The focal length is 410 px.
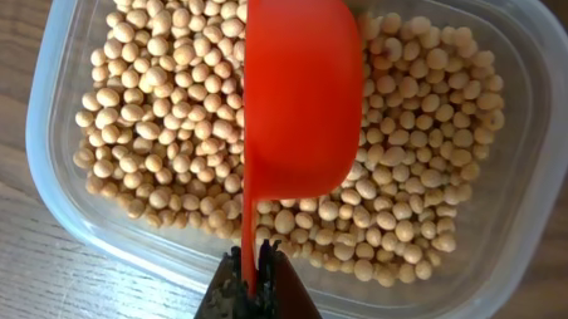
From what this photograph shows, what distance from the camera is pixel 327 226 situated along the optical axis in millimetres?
157

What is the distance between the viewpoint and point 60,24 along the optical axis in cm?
12.0

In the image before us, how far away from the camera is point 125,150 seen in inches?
5.53

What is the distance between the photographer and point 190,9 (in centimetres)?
13.6

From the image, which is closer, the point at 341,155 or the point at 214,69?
the point at 341,155

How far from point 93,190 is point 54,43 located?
50mm

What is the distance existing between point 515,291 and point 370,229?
0.099m

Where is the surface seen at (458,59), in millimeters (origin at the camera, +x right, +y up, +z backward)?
(58, 34, -141)

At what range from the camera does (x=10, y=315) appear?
0.213 meters

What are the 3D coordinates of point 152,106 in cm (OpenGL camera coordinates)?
(-4.7, 1.9, -14.2)

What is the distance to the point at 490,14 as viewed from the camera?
0.124 m

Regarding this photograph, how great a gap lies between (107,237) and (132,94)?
0.049m

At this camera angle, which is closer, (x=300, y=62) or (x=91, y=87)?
(x=300, y=62)

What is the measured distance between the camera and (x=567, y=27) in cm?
18.7

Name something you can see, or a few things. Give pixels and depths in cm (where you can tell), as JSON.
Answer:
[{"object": "red scoop", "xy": [302, 94], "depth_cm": 9.2}, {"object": "clear tub", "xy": [542, 131]}]

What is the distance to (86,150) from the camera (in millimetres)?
135

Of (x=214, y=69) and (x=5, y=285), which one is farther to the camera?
(x=5, y=285)

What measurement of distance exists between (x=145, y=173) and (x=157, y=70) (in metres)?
0.038
